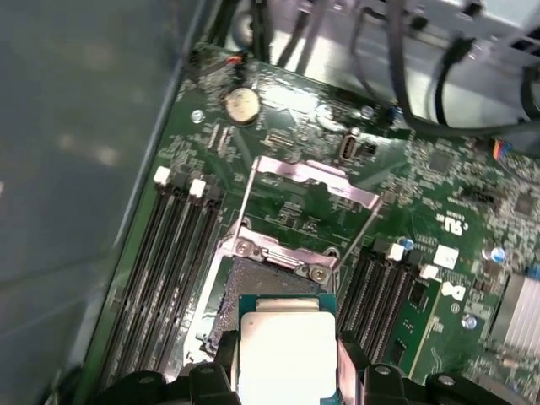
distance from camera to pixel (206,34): 8 in
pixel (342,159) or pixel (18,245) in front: pixel (18,245)
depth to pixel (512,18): 5 in
